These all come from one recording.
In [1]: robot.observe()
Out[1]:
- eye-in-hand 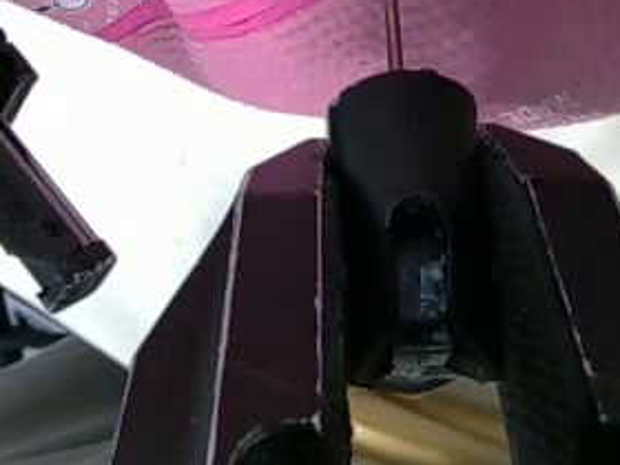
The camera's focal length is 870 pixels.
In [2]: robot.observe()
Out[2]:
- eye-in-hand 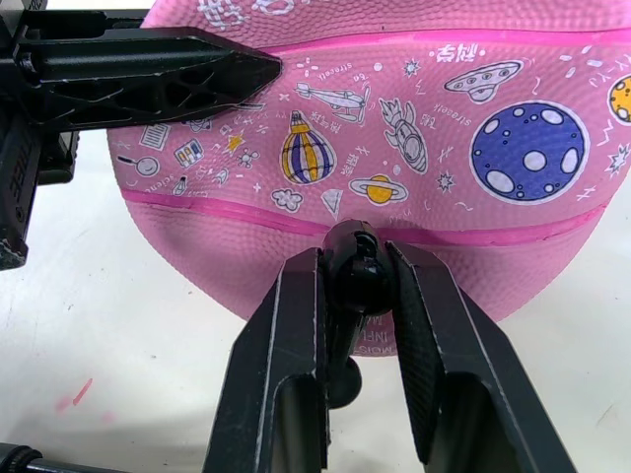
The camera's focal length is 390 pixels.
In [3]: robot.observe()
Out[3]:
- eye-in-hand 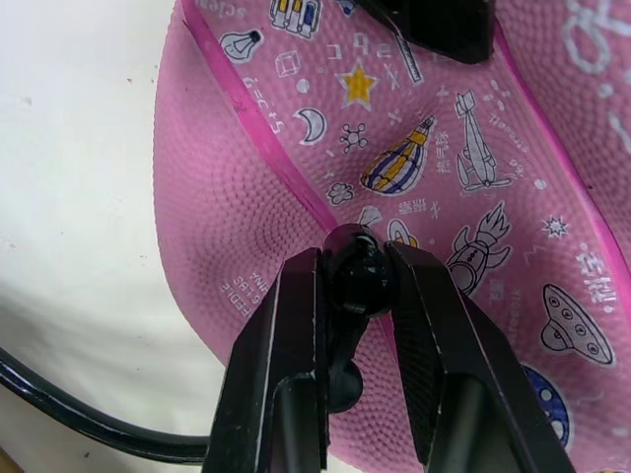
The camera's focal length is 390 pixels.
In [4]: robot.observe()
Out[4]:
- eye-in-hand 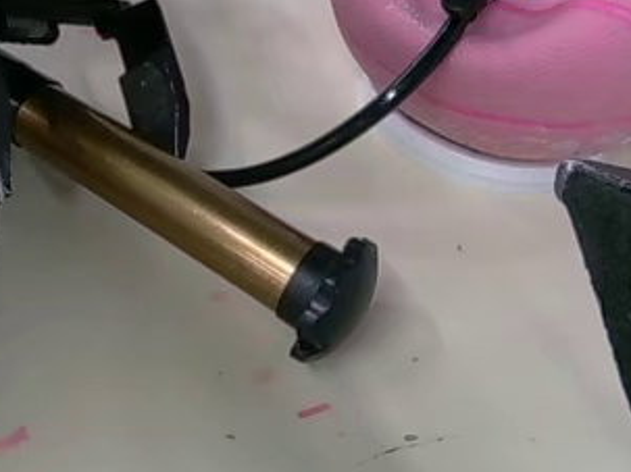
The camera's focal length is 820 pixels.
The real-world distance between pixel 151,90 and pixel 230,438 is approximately 14.3 cm.
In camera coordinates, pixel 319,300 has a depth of 25.5 cm.
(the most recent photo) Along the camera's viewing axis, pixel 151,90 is 32.2 cm out.
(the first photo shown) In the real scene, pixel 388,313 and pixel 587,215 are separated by 2.0 cm, point to point.
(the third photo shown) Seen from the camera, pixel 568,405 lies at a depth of 8.3 cm.
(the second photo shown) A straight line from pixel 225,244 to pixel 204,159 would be 2.9 cm long.
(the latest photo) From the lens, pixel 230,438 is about 25.4 cm away.
